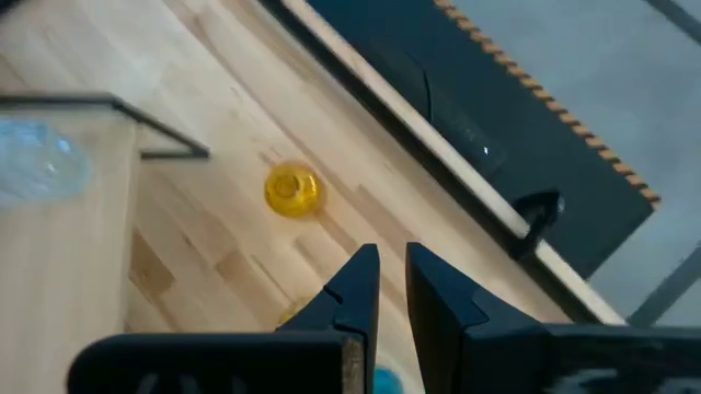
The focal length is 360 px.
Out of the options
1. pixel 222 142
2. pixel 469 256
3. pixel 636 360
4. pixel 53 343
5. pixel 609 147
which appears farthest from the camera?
pixel 609 147

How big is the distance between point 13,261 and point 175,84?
0.895 feet

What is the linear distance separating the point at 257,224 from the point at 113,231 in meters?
0.17

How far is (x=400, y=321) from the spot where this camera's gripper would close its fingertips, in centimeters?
34.0

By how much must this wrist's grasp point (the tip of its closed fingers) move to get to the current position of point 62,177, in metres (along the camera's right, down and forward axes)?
(-0.250, -0.034, 0.176)

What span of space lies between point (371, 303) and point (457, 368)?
1.9 centimetres

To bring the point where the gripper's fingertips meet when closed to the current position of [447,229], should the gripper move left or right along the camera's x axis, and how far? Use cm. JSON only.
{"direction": "right", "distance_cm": 9.8}

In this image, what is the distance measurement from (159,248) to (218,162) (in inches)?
5.16

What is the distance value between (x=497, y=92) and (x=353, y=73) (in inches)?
40.46

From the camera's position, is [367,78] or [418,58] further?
[418,58]

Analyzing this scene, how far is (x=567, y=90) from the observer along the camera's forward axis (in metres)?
1.33

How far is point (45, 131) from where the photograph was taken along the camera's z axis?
26.1cm

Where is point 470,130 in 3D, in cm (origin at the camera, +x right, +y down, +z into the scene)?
(40.5, -24.0, 128.5)

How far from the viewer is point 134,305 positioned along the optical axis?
436 millimetres

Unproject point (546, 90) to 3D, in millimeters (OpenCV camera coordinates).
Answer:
(707, -403, 1331)

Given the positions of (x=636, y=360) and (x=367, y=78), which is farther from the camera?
(x=367, y=78)

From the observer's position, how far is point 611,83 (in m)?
1.33

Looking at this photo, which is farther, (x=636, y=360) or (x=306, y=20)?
(x=306, y=20)

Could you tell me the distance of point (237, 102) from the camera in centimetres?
46.7

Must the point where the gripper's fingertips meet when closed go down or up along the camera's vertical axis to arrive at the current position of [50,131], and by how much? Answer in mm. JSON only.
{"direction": "up", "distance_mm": 68}

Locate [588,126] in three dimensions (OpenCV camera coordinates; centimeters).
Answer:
(85.3, -26.2, 130.7)

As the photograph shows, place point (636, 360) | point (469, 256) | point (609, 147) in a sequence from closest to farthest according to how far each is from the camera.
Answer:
point (636, 360), point (469, 256), point (609, 147)

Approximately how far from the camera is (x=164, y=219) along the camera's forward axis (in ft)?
1.48

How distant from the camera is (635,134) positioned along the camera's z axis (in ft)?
4.26

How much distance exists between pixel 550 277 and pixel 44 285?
1.638 feet

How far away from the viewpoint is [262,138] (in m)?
0.46

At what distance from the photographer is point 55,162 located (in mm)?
267
